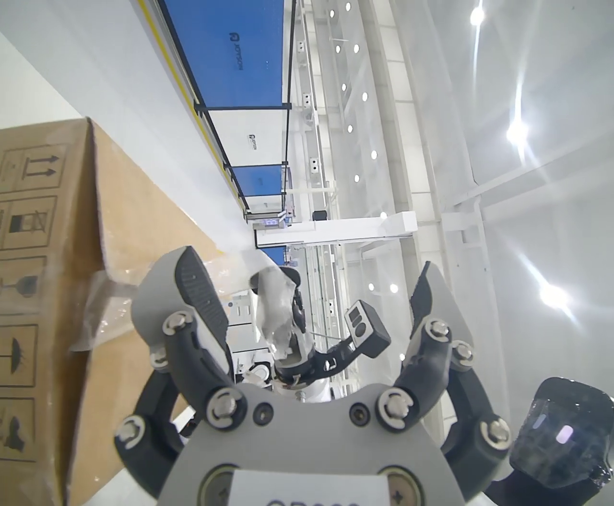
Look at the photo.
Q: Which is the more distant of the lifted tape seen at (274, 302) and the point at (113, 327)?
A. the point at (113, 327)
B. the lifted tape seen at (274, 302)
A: B.
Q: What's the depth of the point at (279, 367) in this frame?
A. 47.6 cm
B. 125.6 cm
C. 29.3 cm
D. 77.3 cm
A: C.
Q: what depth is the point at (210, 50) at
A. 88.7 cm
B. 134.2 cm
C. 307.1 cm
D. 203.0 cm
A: D.
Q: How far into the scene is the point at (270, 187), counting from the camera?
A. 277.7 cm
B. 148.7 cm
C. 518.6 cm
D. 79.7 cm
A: C.
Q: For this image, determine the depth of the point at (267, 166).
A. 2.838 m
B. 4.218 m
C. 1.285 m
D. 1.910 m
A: B.
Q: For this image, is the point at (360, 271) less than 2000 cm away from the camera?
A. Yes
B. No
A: A.
